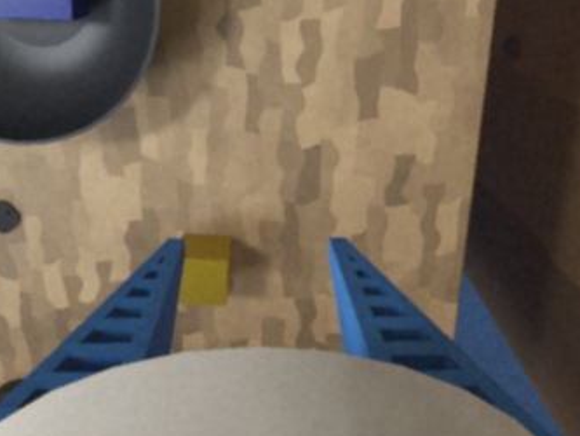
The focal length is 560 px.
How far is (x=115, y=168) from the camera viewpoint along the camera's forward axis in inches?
17.00

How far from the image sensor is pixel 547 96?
0.70 meters

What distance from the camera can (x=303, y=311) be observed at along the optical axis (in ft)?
1.63

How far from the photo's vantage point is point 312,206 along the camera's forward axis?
0.45 m

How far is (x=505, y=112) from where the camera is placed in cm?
82.4

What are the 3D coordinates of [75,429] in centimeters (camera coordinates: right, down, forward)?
(-1.8, 1.7, 4.7)

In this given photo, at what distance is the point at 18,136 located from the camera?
36.5 cm

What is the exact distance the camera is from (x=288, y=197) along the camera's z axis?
1.470ft

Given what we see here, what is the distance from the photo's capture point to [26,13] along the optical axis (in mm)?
340

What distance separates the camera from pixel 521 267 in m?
0.80
